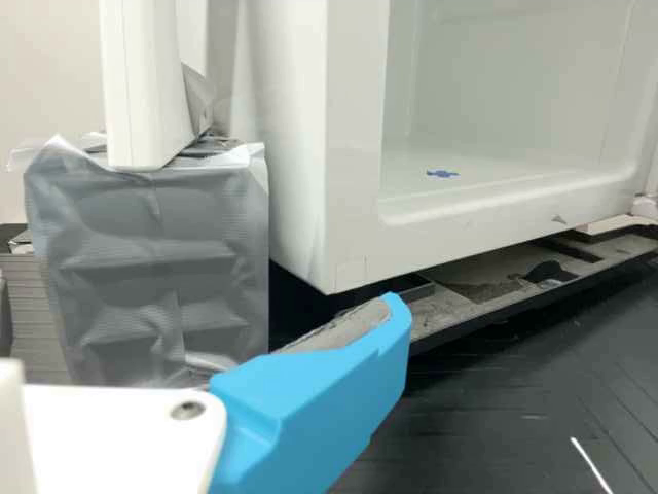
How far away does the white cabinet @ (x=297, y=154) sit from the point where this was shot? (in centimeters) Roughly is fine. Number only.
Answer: 22
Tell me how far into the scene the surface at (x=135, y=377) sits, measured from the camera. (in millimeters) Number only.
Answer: 221
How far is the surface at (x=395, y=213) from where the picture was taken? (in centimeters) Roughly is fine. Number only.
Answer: 26
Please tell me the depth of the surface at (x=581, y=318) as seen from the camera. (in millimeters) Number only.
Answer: 307
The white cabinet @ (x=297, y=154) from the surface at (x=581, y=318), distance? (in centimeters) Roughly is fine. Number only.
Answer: 22
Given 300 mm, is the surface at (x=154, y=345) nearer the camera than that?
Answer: yes
